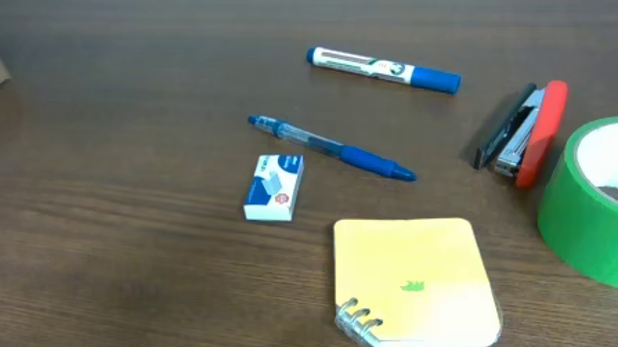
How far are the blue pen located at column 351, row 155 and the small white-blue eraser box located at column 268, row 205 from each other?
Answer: 7.5 centimeters
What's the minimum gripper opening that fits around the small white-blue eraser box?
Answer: 3.1 centimeters
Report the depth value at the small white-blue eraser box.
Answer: 28.5 centimeters
